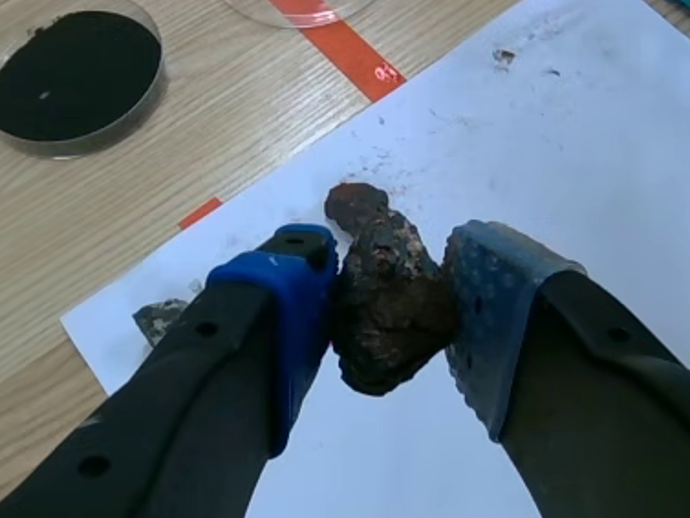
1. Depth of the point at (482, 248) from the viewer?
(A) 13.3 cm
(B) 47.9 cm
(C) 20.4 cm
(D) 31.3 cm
(A) 13.3 cm
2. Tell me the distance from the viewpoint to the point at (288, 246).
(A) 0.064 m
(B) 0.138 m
(B) 0.138 m
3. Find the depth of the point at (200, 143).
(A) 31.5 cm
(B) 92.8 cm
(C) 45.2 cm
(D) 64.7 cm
(A) 31.5 cm
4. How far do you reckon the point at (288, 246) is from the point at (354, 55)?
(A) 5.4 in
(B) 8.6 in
(B) 8.6 in
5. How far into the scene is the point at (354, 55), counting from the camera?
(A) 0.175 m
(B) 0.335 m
(B) 0.335 m
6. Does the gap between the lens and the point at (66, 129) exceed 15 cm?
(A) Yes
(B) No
(A) Yes
